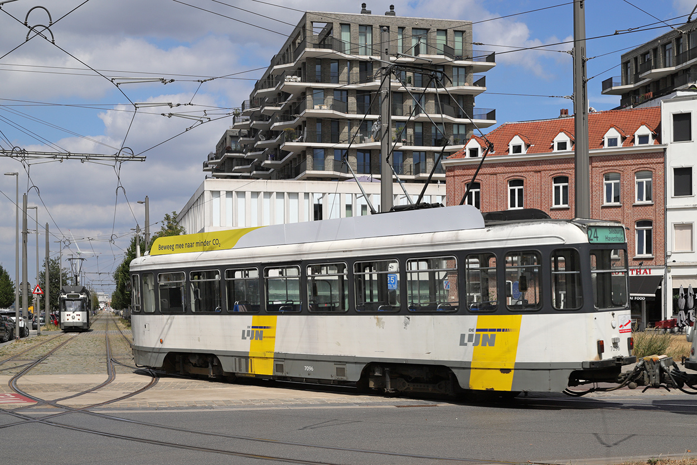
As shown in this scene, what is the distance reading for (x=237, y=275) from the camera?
15.4 m

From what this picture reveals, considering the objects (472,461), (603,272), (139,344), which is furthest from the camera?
(139,344)

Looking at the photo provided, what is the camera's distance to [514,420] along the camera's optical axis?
34.0 ft

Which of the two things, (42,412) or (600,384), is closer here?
(42,412)

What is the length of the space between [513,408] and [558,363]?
110 cm

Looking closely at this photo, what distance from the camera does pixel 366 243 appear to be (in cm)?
1330

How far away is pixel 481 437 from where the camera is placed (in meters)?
9.06

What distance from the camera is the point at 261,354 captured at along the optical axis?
14.9m

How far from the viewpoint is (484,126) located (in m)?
69.6

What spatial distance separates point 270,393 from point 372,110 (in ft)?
172

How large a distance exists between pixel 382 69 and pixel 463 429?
423 inches

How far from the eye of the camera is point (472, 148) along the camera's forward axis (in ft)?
149

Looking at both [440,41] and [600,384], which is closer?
[600,384]

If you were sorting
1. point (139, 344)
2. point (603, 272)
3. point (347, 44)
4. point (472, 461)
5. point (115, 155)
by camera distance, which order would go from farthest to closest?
point (347, 44) > point (115, 155) > point (139, 344) > point (603, 272) > point (472, 461)

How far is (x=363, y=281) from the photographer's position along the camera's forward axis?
13.3 m

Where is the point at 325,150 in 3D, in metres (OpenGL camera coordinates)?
(-1.92, 6.83, -64.81)

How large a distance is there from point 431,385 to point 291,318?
10.1ft

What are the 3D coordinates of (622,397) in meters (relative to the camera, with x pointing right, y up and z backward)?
(4.70, -2.83, -13.38)

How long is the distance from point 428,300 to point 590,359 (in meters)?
2.66

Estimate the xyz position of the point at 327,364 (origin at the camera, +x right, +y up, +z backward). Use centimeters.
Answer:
(-38, -233, -1373)

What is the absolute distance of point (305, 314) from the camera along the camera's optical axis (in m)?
14.1

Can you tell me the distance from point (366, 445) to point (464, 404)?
390cm
